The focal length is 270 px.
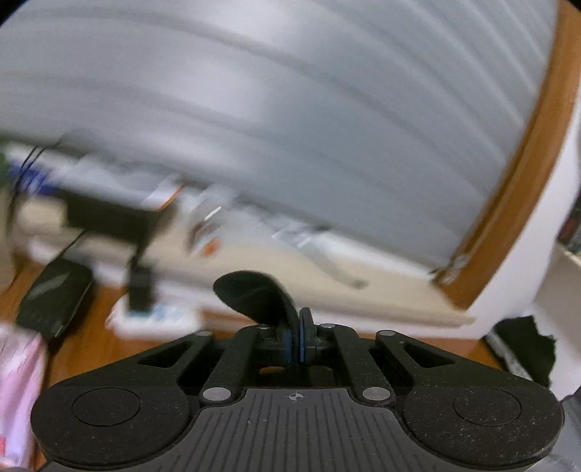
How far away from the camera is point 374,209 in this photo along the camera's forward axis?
490 millimetres

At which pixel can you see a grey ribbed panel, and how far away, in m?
[290, 108], 0.365 m

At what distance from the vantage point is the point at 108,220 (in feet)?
0.88

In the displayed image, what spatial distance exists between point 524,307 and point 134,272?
123.9 centimetres

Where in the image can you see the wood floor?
(90, 348)

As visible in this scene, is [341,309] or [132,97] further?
[341,309]

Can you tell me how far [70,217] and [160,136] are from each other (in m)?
0.17

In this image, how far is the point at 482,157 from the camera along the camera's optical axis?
0.48m

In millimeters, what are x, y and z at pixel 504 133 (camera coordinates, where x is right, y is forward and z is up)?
(480, 452, 258)

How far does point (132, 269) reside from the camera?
0.28 meters

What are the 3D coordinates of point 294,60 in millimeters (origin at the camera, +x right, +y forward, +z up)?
(-3, 326, 264)

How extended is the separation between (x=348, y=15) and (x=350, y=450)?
476 millimetres

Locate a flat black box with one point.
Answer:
(54,297)

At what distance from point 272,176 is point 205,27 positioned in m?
0.26

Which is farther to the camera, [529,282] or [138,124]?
[529,282]

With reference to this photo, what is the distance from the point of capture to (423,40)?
335 mm

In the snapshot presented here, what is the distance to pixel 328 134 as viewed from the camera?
0.40 meters

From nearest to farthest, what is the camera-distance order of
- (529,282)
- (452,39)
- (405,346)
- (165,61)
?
1. (405,346)
2. (165,61)
3. (452,39)
4. (529,282)

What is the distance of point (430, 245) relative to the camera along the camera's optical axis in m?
0.57

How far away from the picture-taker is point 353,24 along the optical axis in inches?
12.26
